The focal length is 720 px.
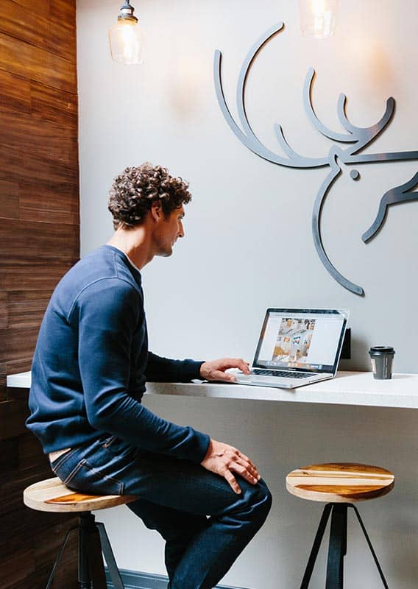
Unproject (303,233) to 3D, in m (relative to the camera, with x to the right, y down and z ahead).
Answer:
(0.33, -0.21, 2.49)

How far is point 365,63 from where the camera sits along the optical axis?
2375 mm

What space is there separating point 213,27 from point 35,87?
68 centimetres

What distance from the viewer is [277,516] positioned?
256 cm

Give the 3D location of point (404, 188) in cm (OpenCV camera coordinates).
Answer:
(63, -34, 233)

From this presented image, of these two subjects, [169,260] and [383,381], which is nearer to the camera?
[383,381]

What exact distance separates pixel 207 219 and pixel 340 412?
0.84 m

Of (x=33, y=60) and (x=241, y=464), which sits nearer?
(x=241, y=464)

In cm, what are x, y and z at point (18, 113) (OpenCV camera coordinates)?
(-67, -63, 253)

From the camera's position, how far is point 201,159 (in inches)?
104

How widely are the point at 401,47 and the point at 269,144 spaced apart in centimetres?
53

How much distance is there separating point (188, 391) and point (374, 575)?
35.9 inches

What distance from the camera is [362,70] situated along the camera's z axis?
2.38 m

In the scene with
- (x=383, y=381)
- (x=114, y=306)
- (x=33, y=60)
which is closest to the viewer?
(x=114, y=306)

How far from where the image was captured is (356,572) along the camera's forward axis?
96.1 inches

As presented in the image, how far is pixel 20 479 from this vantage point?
253 centimetres

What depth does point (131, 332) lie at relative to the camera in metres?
1.82

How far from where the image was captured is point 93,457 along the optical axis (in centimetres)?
185

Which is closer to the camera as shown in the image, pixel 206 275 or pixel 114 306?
pixel 114 306

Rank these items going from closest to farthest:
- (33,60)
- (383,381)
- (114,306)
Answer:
(114,306) < (383,381) < (33,60)

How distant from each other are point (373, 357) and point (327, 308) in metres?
0.27

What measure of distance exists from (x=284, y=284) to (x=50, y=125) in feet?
3.49

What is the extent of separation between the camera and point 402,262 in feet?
7.70
